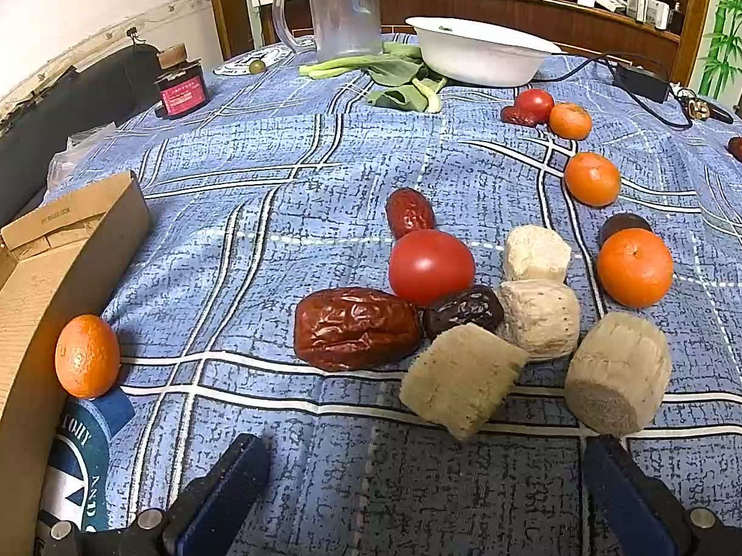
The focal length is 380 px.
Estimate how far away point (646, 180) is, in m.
0.20
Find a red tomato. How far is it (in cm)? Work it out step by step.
Position in the image: (432, 267)
Opposite edges: (388, 280), (468, 248)
Size in pixels = sqrt((468 - 388)^2 + (280 - 248)^2) = 86 px
Physical size ≈ 3.1 cm
Distance from the camera = focal length * physical size / size in pixels = 380 * 3.1 / 86 = 13.7 cm
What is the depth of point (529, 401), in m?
0.12
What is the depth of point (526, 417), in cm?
11.9
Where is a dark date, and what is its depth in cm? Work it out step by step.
Position in the image: (463, 311)
Opposite edges: (420, 315), (502, 306)
Size in pixels = sqrt((502 - 420)^2 + (315 - 306)^2) = 82 px
Physical size ≈ 2.7 cm
Distance from the camera = focal length * physical size / size in pixels = 380 * 2.7 / 82 = 12.5 cm
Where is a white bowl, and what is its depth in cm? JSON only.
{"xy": [480, 50], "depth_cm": 24.8}
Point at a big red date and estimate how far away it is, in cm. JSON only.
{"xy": [357, 327], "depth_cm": 11.5}
